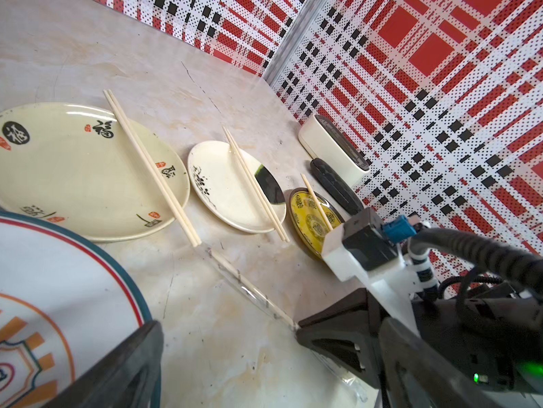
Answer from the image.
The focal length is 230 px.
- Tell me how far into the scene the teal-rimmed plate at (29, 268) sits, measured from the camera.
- 138 mm
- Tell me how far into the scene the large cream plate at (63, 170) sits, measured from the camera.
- 191 mm
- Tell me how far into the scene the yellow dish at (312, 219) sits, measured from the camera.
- 395 mm
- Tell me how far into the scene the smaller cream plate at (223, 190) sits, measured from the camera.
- 302 mm
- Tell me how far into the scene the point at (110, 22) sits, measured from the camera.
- 389 mm
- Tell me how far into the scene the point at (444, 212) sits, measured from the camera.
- 594 mm
